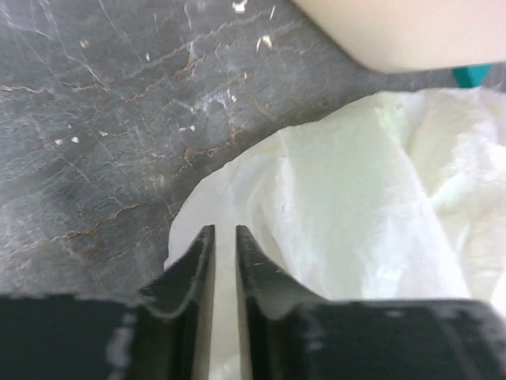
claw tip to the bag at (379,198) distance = 6.8 centimetres
